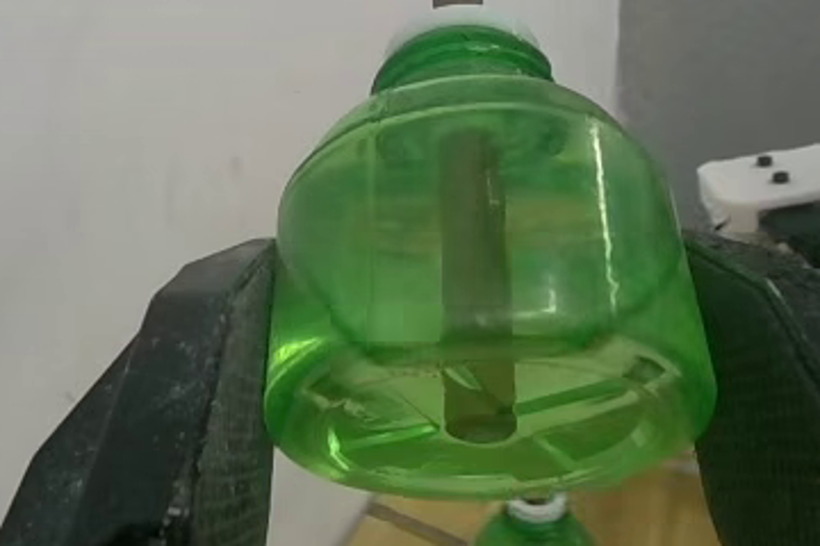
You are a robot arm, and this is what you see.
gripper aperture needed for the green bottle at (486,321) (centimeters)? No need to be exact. 4 centimetres
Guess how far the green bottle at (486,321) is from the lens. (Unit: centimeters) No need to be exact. 7 centimetres
